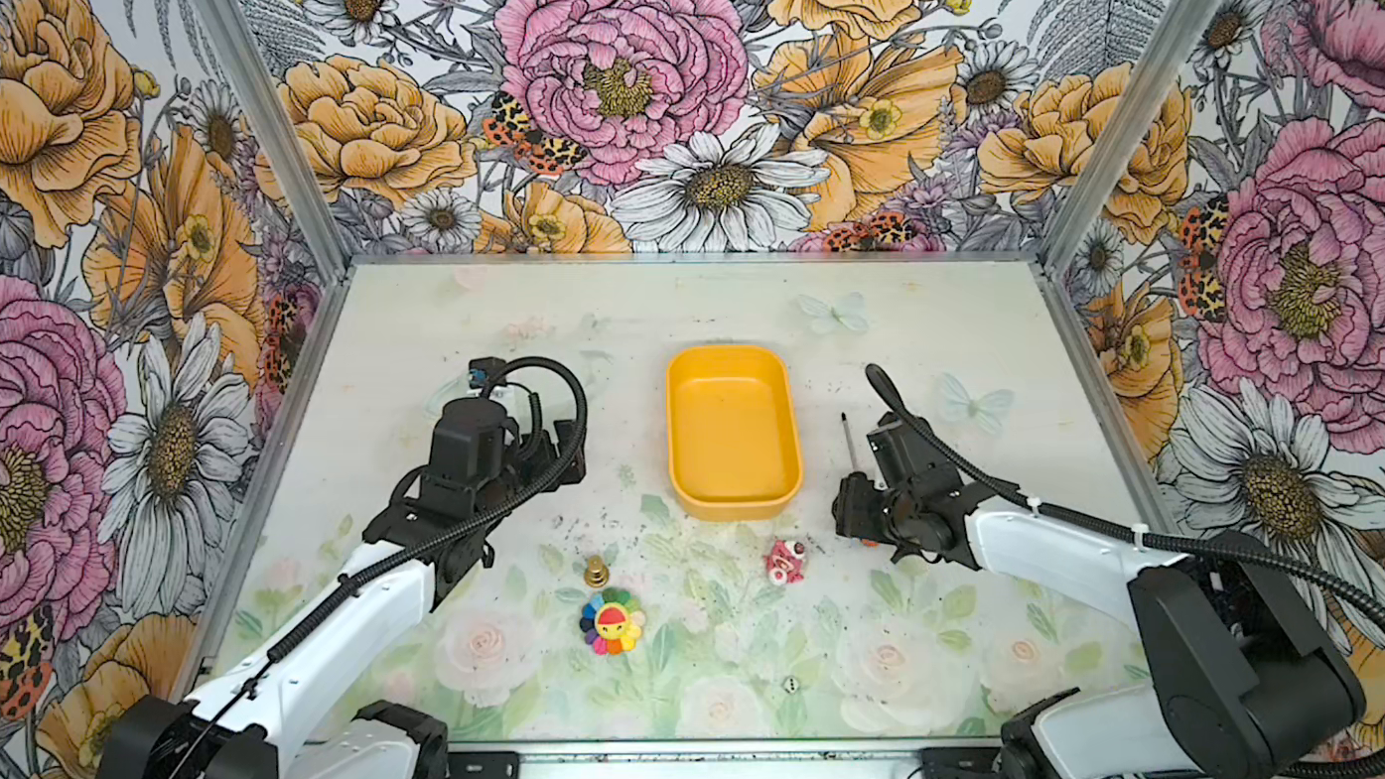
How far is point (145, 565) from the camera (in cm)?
82.1
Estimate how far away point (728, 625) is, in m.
0.863
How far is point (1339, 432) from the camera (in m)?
0.757
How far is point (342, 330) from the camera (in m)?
1.148
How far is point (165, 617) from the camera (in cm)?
85.3
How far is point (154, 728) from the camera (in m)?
0.419
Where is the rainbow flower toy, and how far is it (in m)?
(612, 619), 0.851 m
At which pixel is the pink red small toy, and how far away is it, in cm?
(783, 561), 86.4 cm
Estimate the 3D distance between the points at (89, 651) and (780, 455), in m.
0.777
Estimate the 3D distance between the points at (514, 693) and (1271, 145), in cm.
102.9
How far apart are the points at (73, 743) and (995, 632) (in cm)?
95.2
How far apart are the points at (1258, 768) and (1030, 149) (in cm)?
89.3
